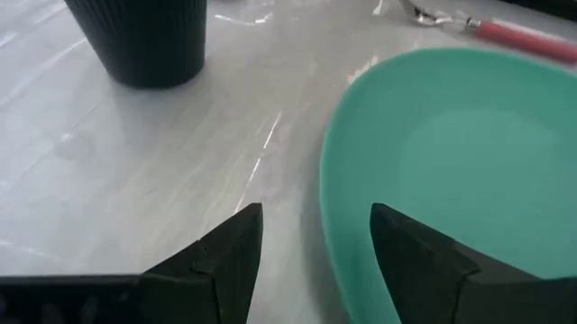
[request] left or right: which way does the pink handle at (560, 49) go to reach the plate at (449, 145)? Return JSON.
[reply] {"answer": "left"}
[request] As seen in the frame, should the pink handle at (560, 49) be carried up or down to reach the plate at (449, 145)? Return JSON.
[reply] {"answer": "down"}
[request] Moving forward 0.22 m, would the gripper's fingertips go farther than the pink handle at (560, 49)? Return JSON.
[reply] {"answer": true}
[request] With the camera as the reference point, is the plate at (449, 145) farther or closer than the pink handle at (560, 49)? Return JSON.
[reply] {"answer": "closer"}
